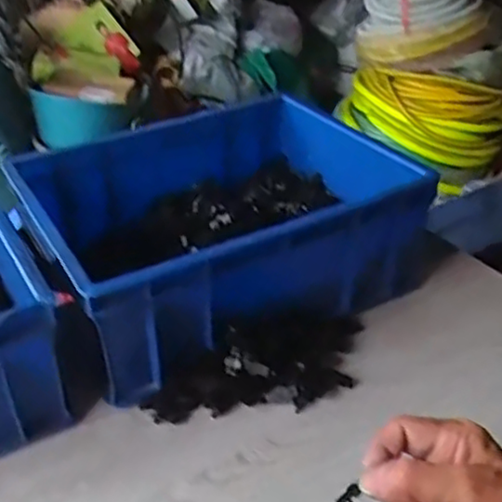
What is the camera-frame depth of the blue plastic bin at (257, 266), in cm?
66.7
